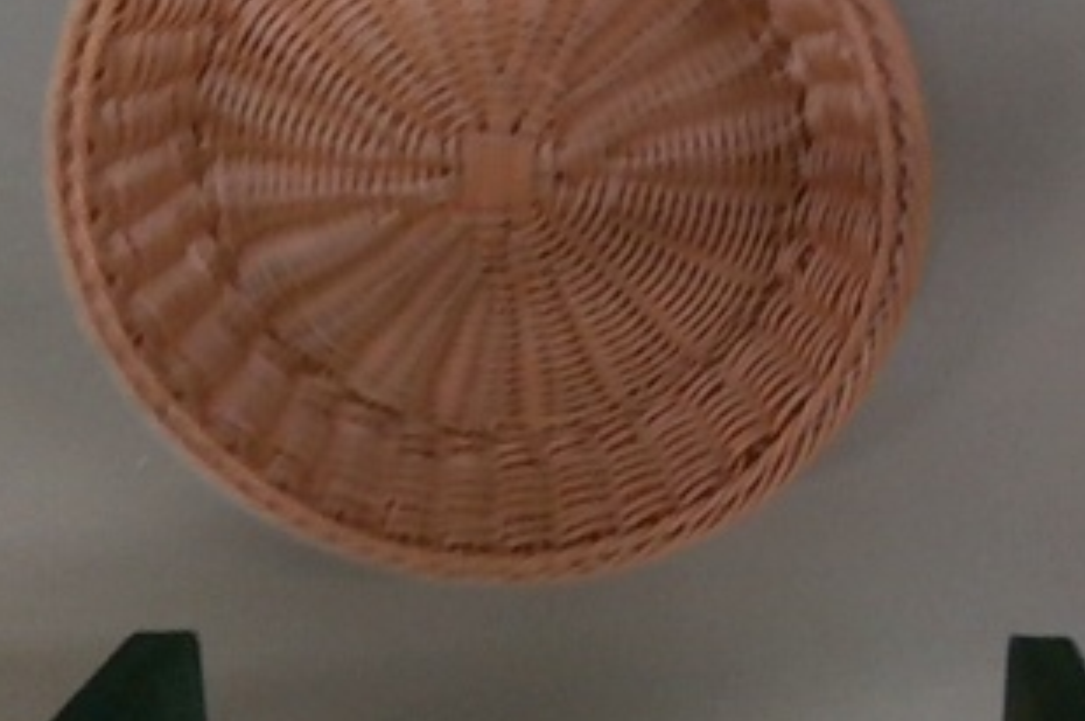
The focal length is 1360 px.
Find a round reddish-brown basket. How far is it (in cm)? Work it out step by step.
Location: (491, 113)
Endpoints: (54, 161), (925, 161)
Size in the image = 925 - 54 = 871 px
True size ~ 28.7 cm
Depth = focal length * true size / size in the image = 1360 * 28.7 / 871 = 44.8 cm
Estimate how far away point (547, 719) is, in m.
0.587
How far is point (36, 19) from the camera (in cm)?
48.2
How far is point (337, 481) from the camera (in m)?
0.501
